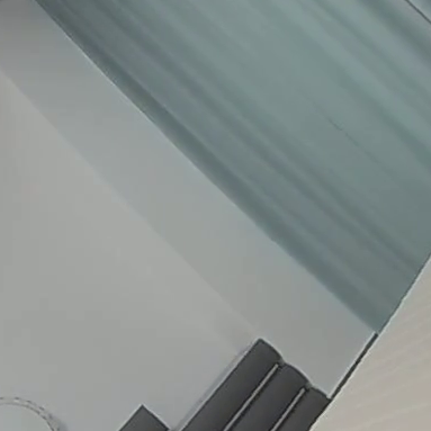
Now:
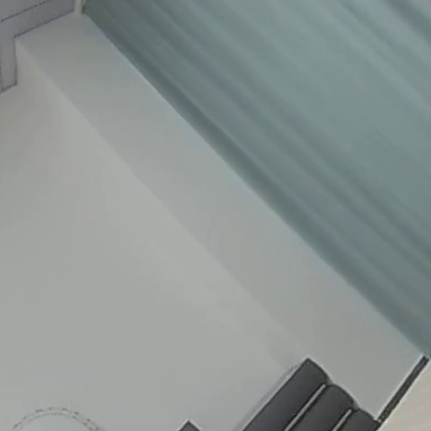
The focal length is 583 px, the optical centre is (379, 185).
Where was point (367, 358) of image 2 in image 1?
[319, 337]
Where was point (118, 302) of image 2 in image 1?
[68, 287]
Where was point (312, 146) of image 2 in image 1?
[259, 126]
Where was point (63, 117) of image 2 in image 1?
[8, 101]
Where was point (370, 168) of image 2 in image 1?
[318, 147]
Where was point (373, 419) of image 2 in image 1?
[325, 397]
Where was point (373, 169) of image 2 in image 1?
[320, 148]
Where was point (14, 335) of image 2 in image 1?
out of view
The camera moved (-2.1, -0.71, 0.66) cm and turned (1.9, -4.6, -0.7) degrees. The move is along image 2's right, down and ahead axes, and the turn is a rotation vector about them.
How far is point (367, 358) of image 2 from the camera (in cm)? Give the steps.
Same point in image 1: (319, 337)
Lens distortion: small
Without the rotation = (319, 337) rotated by (-1.9, 4.6, 0.7) degrees = (364, 357)
Disparity in x = 364 − 367 = -3 px, too small to triangulate
Depth by eye ≈ 297.6 cm
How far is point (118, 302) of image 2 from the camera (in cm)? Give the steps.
Same point in image 1: (68, 287)
Lens distortion: too large to triangulate
Depth by eye ≈ 288.2 cm
